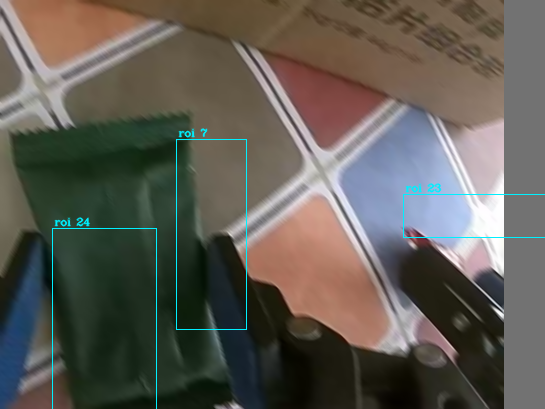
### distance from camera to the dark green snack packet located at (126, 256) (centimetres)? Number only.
11.3

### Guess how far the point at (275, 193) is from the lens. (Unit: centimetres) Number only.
15.6

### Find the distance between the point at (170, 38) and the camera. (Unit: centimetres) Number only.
14.6

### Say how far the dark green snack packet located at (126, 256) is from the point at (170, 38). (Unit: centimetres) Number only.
8.0

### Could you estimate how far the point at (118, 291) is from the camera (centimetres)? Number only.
11.2

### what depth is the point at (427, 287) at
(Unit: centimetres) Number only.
14.2

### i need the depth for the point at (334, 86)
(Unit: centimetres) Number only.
17.3

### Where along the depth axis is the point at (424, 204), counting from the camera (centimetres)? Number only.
18.8

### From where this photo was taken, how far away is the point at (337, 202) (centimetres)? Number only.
16.7

